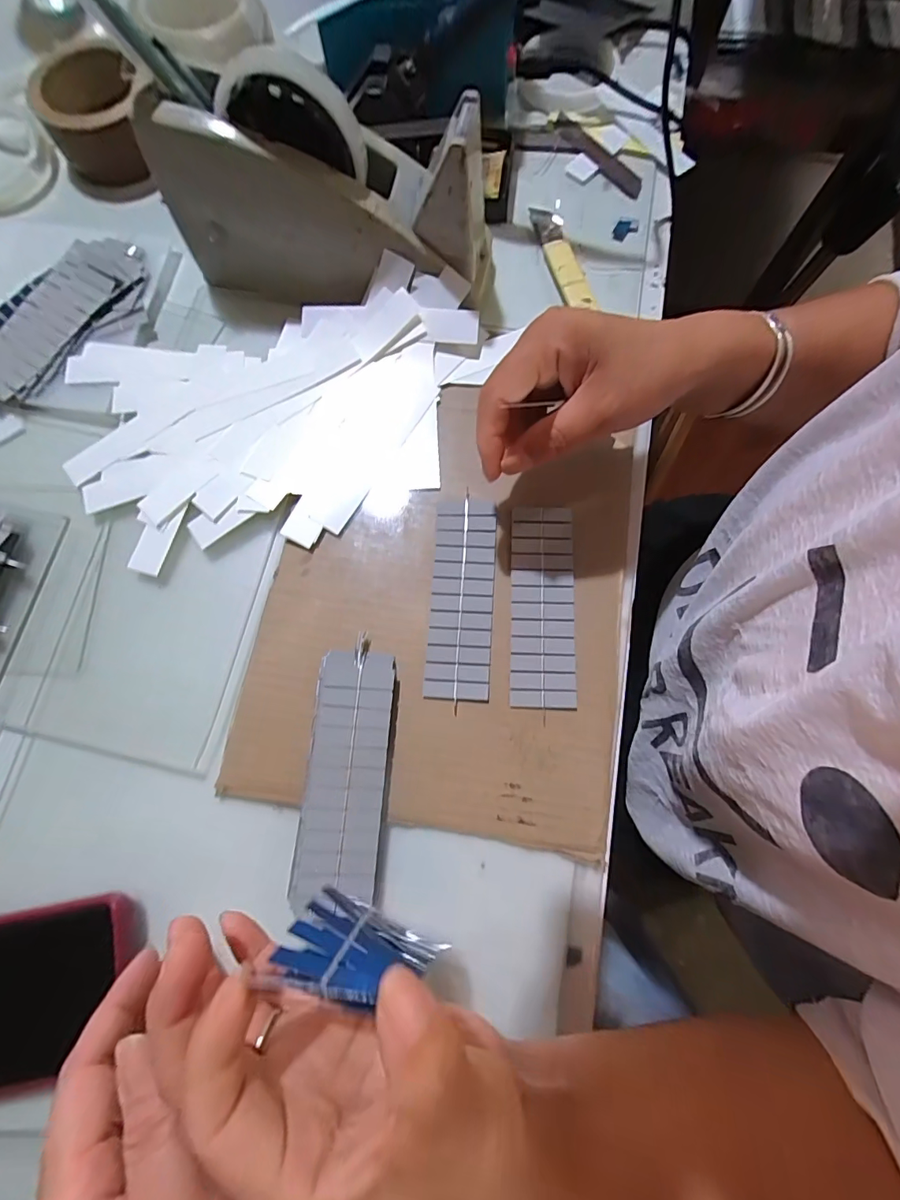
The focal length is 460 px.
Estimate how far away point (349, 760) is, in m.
0.254
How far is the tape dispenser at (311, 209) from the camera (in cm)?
30.2
